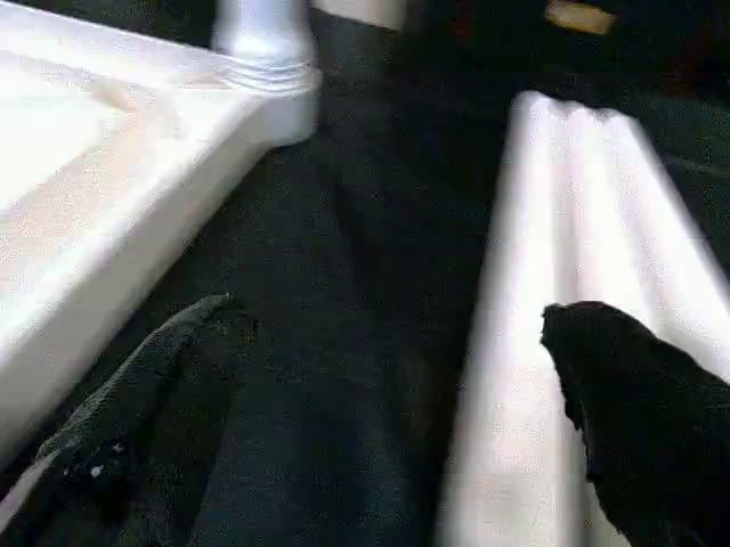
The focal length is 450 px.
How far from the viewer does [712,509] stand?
5.8cm

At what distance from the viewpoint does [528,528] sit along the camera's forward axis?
156mm

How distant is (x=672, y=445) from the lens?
0.213 ft

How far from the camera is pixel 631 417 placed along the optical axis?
0.071 meters

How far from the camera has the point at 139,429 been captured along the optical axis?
0.069 meters

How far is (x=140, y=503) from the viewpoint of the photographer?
0.066m

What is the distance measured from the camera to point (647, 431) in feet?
0.225

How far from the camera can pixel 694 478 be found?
0.201 ft

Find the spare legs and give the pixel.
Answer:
(570, 228)
